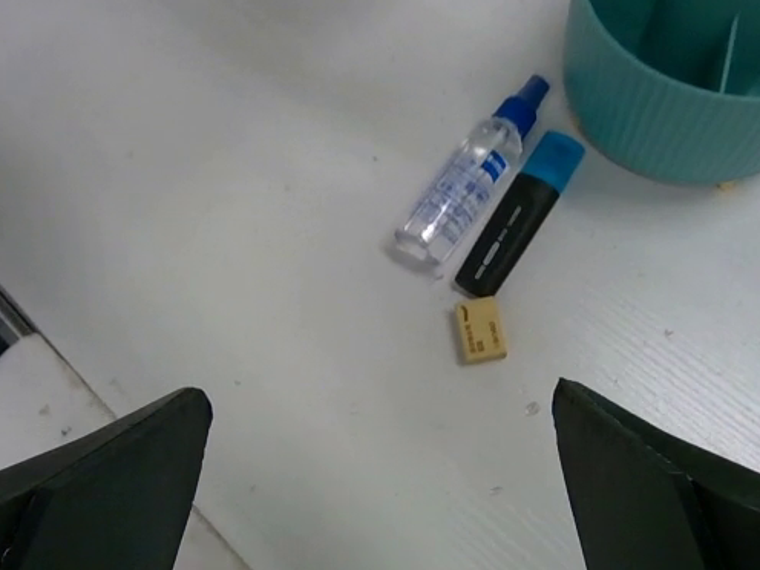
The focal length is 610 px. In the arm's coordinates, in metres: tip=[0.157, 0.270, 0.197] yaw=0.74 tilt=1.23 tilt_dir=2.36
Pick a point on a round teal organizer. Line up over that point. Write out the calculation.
Round teal organizer: pixel (710, 63)
Where the gripper would land: (435, 473)
Gap right in the picture: about 0.144 m
Gap up in the picture: about 0.181 m
Picture right, in the arm's axes = (cos(yaw), sin(yaw)) = (cos(0.74), sin(0.74)) = (0.738, 0.674)
Picture up, in the arm's axes = (-sin(yaw), cos(yaw)) = (-0.674, 0.738)
Move = gap right * picture right + gap up * picture up = 0.144 * (0.738, 0.674) + 0.181 * (-0.674, 0.738) = (-0.016, 0.231) m
Target = tip + move = (0.157, 0.270) + (-0.016, 0.231) = (0.141, 0.501) m
Distance to move = sqrt((-0.016)^2 + 0.231^2) = 0.232 m
Lined up before moving (within 0.02 m)? 0.232 >= 0.02, so no
